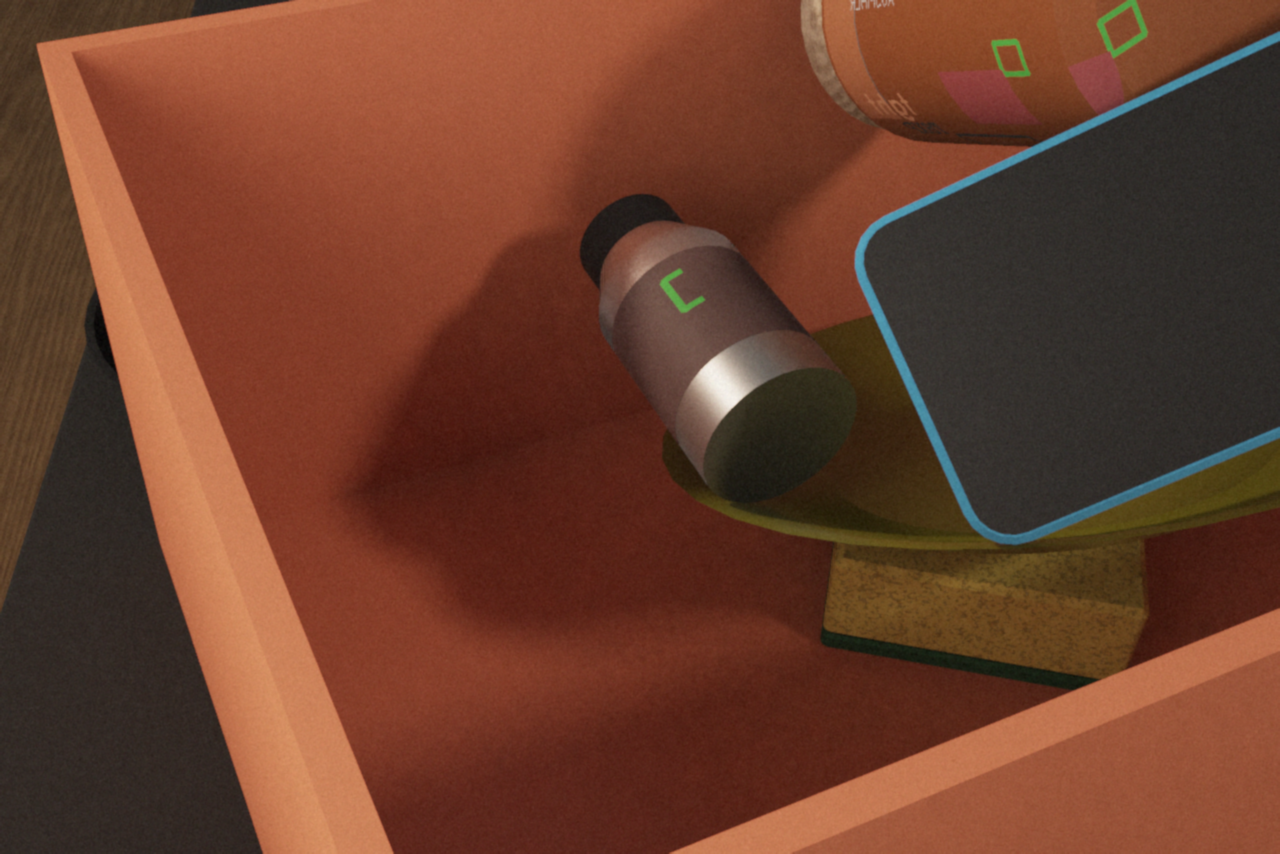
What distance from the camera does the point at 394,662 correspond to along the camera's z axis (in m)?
0.434

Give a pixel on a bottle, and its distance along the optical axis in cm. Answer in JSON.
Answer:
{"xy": [715, 351], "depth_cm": 36.1}

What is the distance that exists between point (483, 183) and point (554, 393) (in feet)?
0.293

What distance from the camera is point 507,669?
0.434 meters

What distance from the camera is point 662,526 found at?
0.478m

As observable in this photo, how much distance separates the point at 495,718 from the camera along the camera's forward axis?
421 mm

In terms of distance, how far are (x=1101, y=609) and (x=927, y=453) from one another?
63mm

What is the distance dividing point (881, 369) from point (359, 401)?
0.538 ft

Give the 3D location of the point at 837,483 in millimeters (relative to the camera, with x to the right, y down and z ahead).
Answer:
(54, 16, 415)

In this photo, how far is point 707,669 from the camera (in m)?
0.437

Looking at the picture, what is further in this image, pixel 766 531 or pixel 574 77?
pixel 766 531

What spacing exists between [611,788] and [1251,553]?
22.4 centimetres

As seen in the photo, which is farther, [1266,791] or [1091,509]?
[1091,509]

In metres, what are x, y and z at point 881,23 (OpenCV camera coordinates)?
(0.061, -0.101, 0.379)

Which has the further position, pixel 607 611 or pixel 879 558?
pixel 607 611

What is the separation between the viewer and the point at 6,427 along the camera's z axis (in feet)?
5.299

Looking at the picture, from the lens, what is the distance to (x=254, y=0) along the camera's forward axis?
0.732m

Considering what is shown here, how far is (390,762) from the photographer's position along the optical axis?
0.409m
